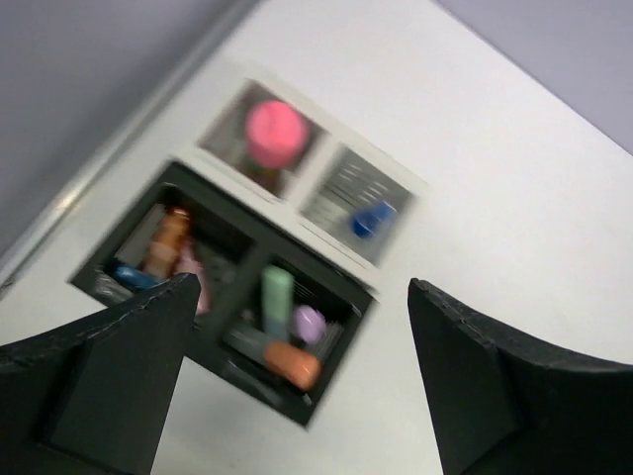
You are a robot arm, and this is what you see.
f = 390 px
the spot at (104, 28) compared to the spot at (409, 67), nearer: The spot at (104, 28).
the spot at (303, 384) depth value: 10.7 inches.
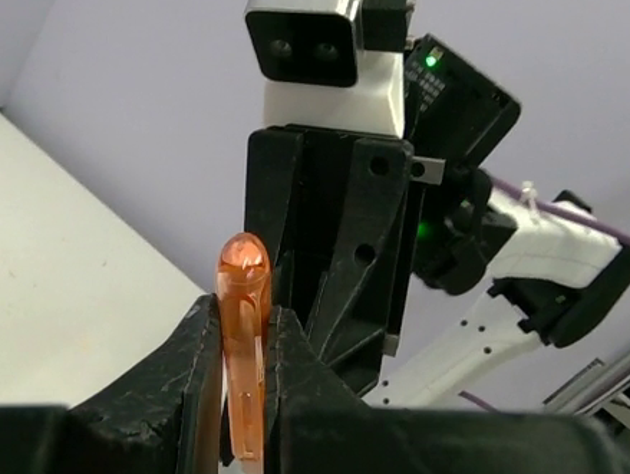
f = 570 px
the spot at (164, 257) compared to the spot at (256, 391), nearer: The spot at (256, 391).
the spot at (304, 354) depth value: 4.1 inches.
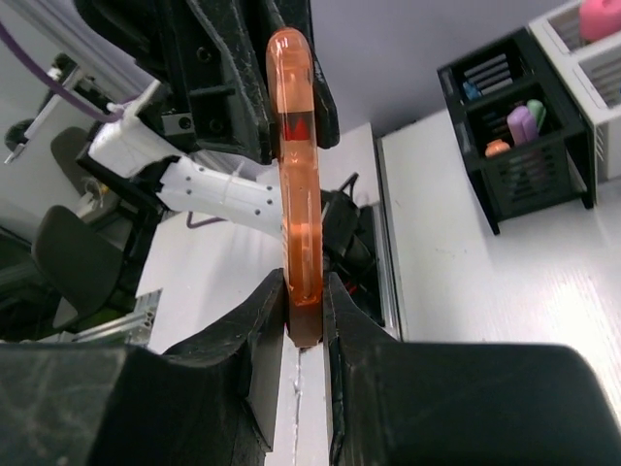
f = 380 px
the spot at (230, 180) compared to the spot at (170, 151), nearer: The spot at (170, 151).
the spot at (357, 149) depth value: 27.1 inches.
